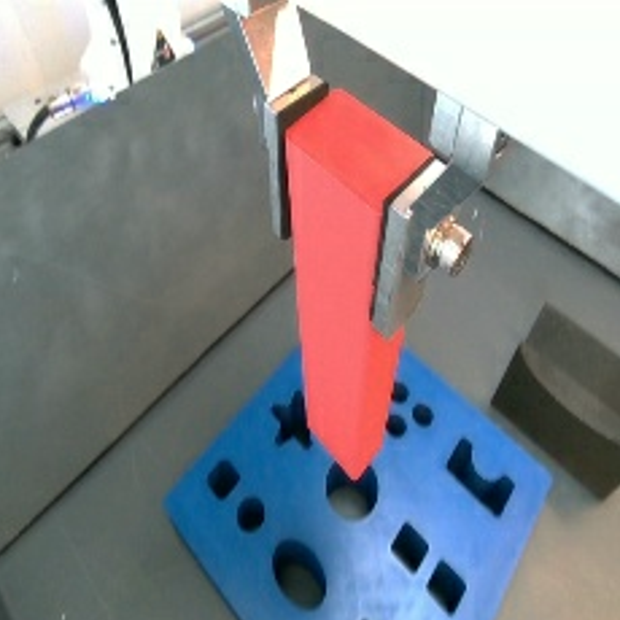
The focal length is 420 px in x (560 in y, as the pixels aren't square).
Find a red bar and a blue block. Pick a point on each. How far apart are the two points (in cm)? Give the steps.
Red bar: pixel (346, 160), depth ≈ 12.7 cm
Blue block: pixel (413, 589), depth ≈ 30.8 cm
Gap across the image ≈ 18.7 cm
Depth gap = 30.8 - 12.7 = 18.1 cm
Total distance = sqrt(gap across the image^2 + depth gap^2) = sqrt(18.7^2 + 18.1^2) = 26.0 cm
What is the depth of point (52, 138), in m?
0.353
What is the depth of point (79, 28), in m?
0.640
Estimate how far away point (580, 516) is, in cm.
38.6
